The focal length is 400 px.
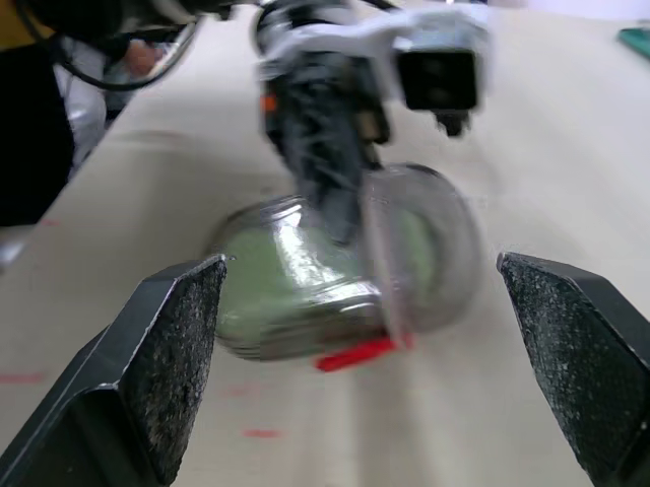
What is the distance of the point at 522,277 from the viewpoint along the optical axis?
9.2 centimetres

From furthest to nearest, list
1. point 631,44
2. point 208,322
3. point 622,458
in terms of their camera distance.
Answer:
point 631,44 → point 208,322 → point 622,458

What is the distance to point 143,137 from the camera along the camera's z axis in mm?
293

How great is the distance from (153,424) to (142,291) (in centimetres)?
2.3

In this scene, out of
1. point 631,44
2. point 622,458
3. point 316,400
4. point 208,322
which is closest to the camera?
point 622,458

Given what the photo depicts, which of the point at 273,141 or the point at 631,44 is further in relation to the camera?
the point at 631,44

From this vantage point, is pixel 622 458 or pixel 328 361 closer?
pixel 622 458

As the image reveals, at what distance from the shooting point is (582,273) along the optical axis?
7.7 centimetres

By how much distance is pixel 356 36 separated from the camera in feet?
0.60

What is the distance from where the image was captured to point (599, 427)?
6.6 centimetres

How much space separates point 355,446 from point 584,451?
0.10 meters

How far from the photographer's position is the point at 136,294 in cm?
7.2

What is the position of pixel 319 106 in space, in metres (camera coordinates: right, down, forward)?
(-0.003, -0.060, 0.172)

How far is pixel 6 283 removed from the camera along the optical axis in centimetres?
19.0

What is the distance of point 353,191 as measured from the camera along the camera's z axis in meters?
0.16

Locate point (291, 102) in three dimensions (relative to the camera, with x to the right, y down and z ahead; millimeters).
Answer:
(-16, -63, 177)

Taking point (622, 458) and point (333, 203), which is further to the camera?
point (333, 203)

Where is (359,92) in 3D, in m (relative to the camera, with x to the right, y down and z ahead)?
(0.014, -0.068, 0.177)

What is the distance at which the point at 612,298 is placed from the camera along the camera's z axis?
0.225 feet

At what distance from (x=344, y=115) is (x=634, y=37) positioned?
1.775ft

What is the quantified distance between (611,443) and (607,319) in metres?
0.02

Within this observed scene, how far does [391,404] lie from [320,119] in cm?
12.3

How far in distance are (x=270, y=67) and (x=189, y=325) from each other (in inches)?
5.87
